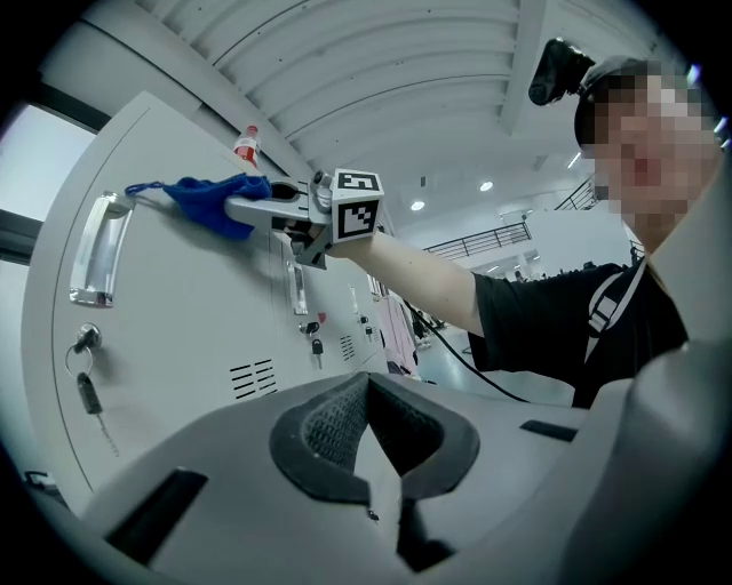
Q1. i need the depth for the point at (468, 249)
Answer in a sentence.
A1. The estimated depth of the point at (468, 249) from the camera is 5877 mm.

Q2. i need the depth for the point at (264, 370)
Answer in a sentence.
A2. The estimated depth of the point at (264, 370) from the camera is 203 mm.

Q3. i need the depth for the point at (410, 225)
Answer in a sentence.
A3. The estimated depth of the point at (410, 225) from the camera is 6336 mm.

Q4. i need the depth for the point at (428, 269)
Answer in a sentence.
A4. The estimated depth of the point at (428, 269) from the camera is 266 mm.

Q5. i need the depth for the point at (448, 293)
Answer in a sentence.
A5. The estimated depth of the point at (448, 293) from the camera is 265 mm.

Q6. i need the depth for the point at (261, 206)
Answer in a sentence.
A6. The estimated depth of the point at (261, 206) from the camera is 162 mm.

